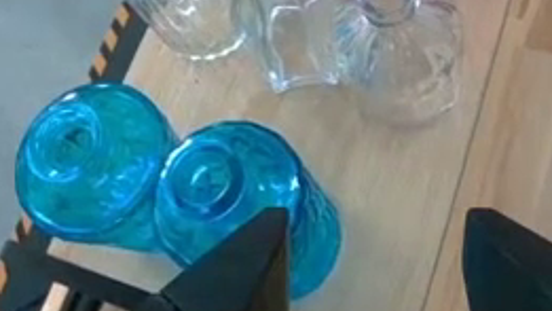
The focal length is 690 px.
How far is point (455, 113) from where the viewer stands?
0.338m

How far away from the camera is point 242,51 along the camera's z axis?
1.230 ft

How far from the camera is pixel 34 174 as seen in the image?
0.284 meters

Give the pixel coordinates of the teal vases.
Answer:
(246, 197)

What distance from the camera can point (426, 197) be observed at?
328mm

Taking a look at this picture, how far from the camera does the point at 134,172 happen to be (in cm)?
28.4

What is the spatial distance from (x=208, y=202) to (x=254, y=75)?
140mm

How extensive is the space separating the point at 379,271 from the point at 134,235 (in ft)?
0.373

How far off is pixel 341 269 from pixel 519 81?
0.781 feet

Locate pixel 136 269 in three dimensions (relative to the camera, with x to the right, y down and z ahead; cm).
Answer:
(-6.4, 5.3, 32.6)

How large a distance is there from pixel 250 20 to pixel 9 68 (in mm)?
1504

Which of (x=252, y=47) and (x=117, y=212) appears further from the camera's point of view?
(x=252, y=47)

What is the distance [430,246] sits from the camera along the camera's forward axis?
0.320 metres

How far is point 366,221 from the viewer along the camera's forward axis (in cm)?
33.3

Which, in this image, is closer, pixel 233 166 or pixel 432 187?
pixel 233 166

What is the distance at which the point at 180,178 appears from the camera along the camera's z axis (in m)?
0.253

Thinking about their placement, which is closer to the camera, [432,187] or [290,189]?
[290,189]

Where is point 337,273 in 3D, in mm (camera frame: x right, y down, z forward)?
(30, 56, 328)
